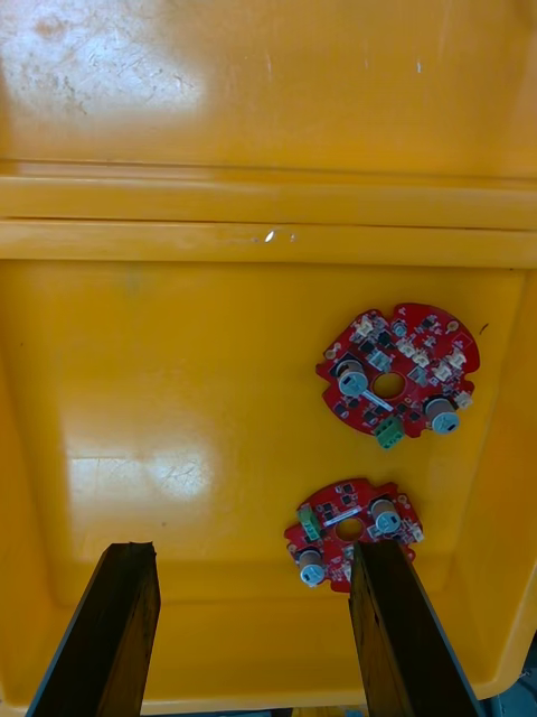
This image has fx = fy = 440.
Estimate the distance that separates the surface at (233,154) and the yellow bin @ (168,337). Around 104 mm.
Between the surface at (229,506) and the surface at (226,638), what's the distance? Around 102 mm.
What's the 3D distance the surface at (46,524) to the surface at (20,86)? Around 264 mm.
